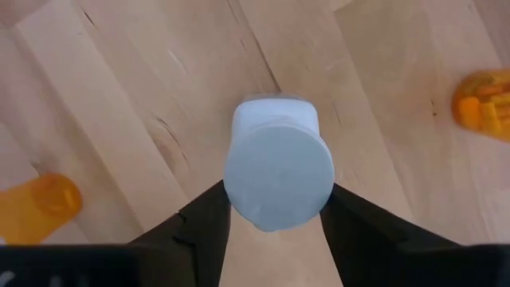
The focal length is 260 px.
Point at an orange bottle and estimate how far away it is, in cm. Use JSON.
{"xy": [41, 203], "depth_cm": 16.4}
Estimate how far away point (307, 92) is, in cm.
16.2
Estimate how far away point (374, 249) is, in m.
0.066
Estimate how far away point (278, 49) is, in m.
0.157
